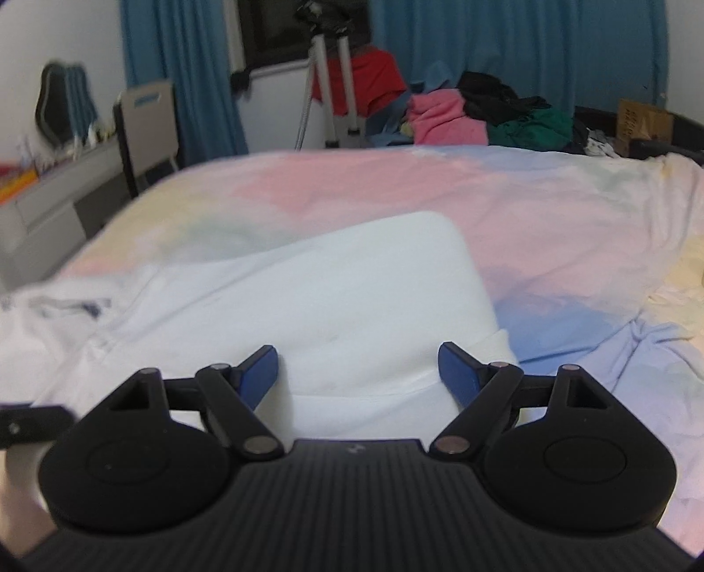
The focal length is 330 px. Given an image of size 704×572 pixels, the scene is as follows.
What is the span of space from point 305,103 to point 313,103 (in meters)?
0.176

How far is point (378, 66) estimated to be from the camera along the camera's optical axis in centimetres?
107.1

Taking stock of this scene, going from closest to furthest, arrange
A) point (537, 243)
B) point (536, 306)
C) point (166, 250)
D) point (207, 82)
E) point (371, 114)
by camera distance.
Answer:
1. point (536, 306)
2. point (537, 243)
3. point (166, 250)
4. point (371, 114)
5. point (207, 82)

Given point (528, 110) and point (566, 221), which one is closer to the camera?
point (566, 221)

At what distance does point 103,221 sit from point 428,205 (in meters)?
1.836

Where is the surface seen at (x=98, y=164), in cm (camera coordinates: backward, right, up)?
(-103.3, -114.3, 49.7)

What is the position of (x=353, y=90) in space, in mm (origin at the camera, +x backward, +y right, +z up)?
(-1142, -20, 737)

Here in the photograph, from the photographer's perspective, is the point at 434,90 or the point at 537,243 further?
the point at 434,90

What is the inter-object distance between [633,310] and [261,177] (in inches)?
21.96

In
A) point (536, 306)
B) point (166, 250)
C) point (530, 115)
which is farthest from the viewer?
point (530, 115)

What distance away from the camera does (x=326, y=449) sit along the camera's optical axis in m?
0.056

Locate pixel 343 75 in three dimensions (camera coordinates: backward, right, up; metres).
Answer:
(-1.097, -0.059, 0.787)

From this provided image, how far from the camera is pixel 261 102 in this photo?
5.195 ft

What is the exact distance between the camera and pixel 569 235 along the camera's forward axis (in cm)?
31.5

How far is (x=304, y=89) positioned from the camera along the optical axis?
4.948 feet

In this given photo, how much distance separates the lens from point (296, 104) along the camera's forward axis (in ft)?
5.126

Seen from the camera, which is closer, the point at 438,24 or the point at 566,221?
the point at 566,221

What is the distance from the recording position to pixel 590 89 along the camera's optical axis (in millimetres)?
1099

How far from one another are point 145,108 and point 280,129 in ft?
2.613

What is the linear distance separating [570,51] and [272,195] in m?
1.550

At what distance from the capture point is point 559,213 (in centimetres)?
35.0

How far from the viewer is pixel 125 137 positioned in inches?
38.22

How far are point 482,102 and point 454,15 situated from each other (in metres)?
0.498
